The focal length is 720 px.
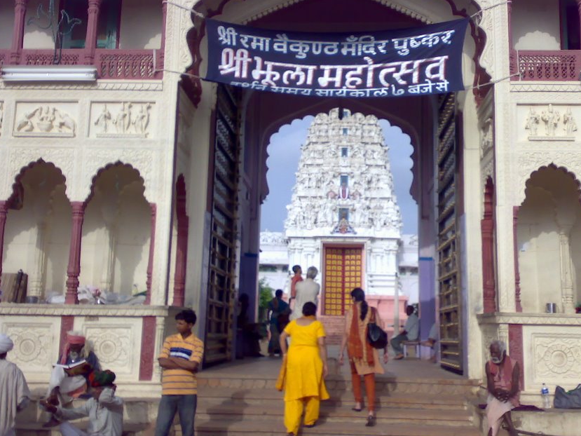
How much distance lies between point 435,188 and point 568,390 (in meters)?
5.30

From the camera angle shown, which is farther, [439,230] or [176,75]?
[439,230]

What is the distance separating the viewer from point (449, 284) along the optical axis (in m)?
11.2

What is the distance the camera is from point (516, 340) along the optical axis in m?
8.38

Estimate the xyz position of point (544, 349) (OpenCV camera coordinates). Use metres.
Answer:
(2.98, 1.54, 8.36)

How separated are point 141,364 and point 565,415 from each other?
4846 millimetres

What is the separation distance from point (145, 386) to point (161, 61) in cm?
420

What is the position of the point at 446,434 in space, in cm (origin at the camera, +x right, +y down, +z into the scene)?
(165, 230, 762)

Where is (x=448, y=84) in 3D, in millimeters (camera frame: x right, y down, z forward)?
(2028, -1717, 9150)

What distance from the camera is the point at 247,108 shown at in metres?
14.8

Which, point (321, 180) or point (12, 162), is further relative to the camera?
point (321, 180)

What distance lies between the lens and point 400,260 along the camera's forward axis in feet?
142

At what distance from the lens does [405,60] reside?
9.40m

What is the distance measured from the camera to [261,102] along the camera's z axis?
15.8 metres

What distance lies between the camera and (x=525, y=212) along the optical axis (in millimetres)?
10399

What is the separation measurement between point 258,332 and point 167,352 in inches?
286

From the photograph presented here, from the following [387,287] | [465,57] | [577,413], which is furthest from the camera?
[387,287]

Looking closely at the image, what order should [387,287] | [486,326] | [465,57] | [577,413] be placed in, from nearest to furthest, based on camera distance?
1. [577,413]
2. [486,326]
3. [465,57]
4. [387,287]

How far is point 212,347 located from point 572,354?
5.21 metres

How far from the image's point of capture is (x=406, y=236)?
44136 mm

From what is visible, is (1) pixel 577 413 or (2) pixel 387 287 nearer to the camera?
(1) pixel 577 413

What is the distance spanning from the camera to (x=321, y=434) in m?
7.67

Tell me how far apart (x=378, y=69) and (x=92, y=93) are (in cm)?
380
